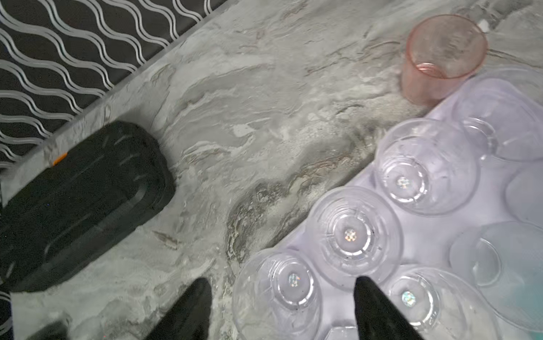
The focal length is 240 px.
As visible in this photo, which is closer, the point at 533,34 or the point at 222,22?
the point at 533,34

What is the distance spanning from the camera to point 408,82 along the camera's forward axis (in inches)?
11.15

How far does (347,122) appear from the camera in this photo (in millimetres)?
326

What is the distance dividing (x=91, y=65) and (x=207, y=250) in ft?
1.293

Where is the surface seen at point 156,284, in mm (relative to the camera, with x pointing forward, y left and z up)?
(364, 160, -149)

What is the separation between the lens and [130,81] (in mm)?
466

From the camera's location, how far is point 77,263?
0.363 metres

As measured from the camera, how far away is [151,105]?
43.9 centimetres

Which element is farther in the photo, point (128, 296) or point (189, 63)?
point (189, 63)

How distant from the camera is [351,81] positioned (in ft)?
1.103

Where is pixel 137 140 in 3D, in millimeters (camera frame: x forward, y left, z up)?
(359, 191, 41)

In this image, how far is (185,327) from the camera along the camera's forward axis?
0.074 meters

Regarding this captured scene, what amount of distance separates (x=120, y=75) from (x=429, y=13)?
56.2cm

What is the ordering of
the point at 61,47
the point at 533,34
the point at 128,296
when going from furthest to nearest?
the point at 61,47 → the point at 128,296 → the point at 533,34

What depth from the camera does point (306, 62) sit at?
364mm

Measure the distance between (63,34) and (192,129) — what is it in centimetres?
25.8

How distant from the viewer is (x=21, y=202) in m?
0.380

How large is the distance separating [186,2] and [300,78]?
0.276 metres

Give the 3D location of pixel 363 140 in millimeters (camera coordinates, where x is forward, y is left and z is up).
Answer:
(316, -123, 38)

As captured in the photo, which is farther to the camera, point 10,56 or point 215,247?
point 10,56

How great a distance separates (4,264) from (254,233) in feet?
1.133

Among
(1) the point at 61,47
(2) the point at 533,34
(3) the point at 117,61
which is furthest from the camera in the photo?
(3) the point at 117,61

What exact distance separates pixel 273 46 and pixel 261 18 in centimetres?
6.3
